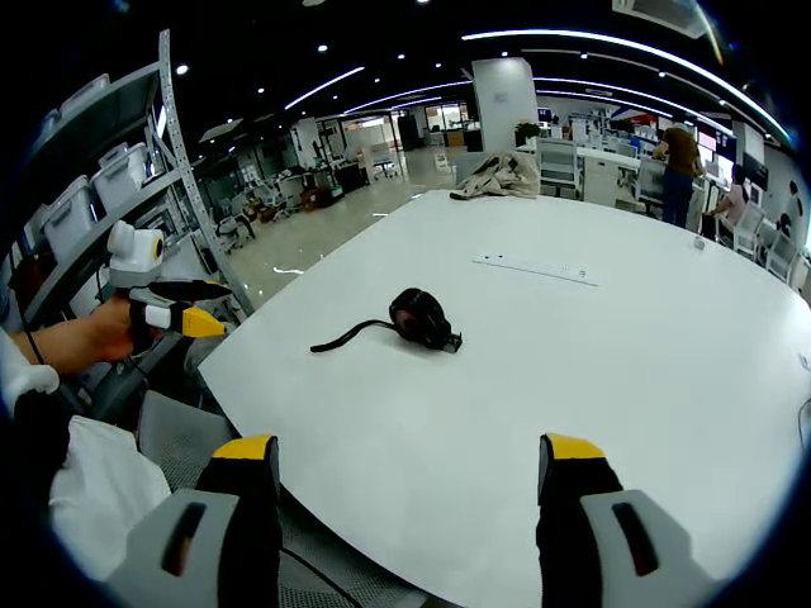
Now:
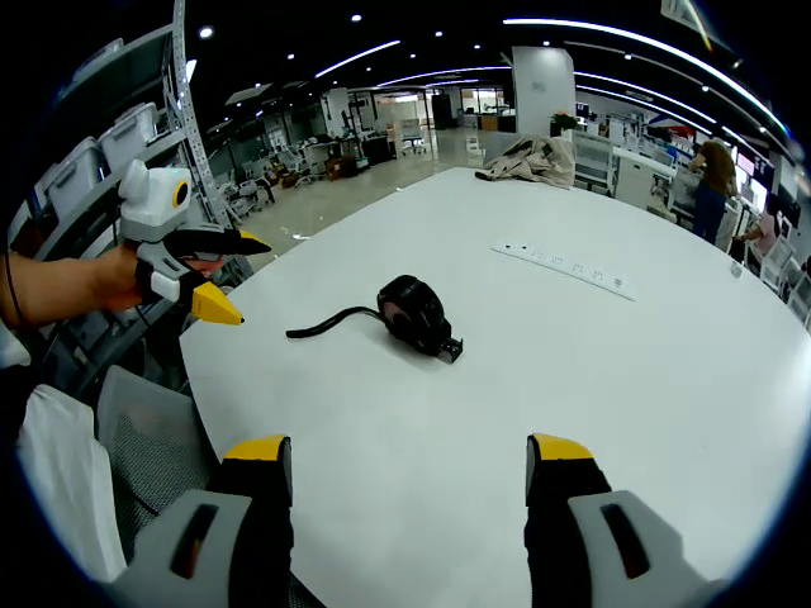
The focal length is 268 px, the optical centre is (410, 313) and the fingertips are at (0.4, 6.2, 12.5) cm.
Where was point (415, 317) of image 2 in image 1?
[422, 319]
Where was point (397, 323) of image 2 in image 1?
[408, 327]
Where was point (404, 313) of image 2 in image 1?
[414, 317]
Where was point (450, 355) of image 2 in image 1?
[453, 346]
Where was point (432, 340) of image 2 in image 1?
[437, 335]
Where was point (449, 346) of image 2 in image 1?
[451, 339]
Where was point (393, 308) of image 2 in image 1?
[404, 315]
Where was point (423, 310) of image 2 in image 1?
[429, 313]
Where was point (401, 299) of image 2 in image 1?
[410, 307]
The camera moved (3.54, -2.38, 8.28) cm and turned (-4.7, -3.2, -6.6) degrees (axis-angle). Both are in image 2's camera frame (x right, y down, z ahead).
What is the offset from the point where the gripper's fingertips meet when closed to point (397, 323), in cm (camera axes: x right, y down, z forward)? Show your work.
In image 1: (408, 327)
Lens distortion: small
Without the rotation = (408, 327) rotated by (4.7, 3.2, 6.6) degrees = (423, 306)
Disparity in x = 423 − 397 = 26 px
Pixels from centre = 423 − 410 = 13 px
Depth = (focal length × move right − pixels from centre × move ahead) / disparity = (268 × 3.54 − 13 × 8.28) / 26 = (948.72 − 107.64) / 26 = 841.08 / 26 = 32.3 cm
Right of the camera = (x − centre x) × depth / focal length = (397 − 410) × 32.3 / 268 = -1.6 cm
Down from the camera = (y − centre y) × depth / focal length = (323 − 313) × 32.3 / 268 = 1.2 cm
From the fingertips = (right, down, depth) − fingertips = (-1.6, 1.2, 32.3) − (0.4, 6.2, 12.5) = (-2.0, -5.0, 19.8) cm
Between the fingers? no
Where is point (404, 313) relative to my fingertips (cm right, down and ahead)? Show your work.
In image 1: (414, 317)
Lens distortion: small
Without the rotation = (414, 317) rotated by (4.7, 3.2, 6.6) degrees = (430, 296)
Disparity in x = 430 − 404 = 26 px
Pixels from centre = 430 − 410 = 20 px
Depth = (focal length × move right − pixels from centre × move ahead) / disparity = (268 × 3.54 − 20 × 8.28) / 26 = (948.72 − 165.6) / 26 = 783.12 / 26 = 30.1 cm
Right of the camera = (x − centre x) × depth / focal length = (404 − 410) × 30.1 / 268 = -0.7 cm
Down from the camera = (y − centre y) × depth / focal length = (313 − 313) × 30.1 / 268 = 0.0 cm
From the fingertips = (right, down, depth) − fingertips = (-0.7, 0.0, 30.1) − (0.4, 6.2, 12.5) = (-1.1, -6.2, 17.6) cm
Between the fingers? no
